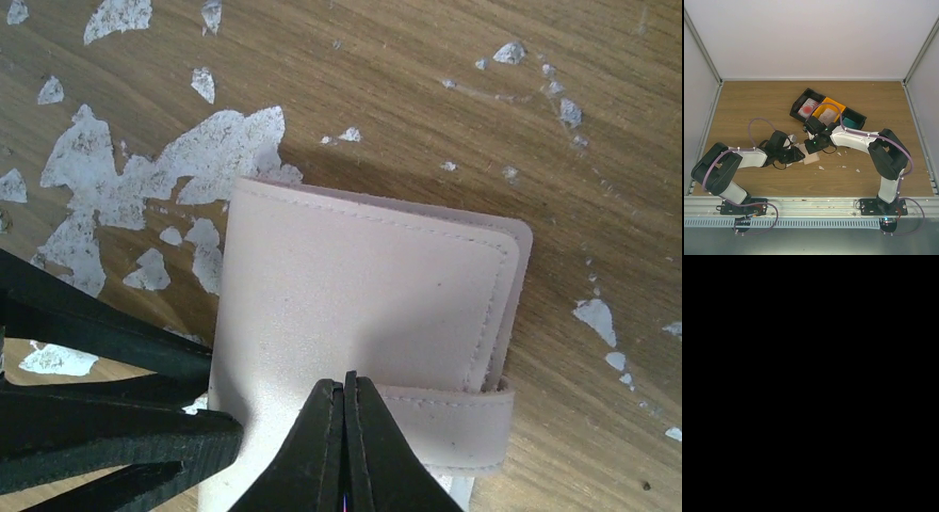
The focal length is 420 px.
From the camera, how far is the card holder at pixel (362, 288)? Give it in centimetres. No need to be exact. Tell me briefly. -> It's 10 centimetres away.
How far is it from the spot at (591, 195) over to the card holder at pixel (362, 288)? Give it in centimetres. No need to be exact. Tell me briefly. -> ~6 centimetres
How far off is the spot at (423, 418) from whoever took this picture? Give it in centimetres. No need to be exact. Tell me briefly. -> Close to 9 centimetres.
What's the depth to the spot at (374, 330)? Give it in centimetres. No need to be exact. Tell me briefly. -> Maybe 10 centimetres.
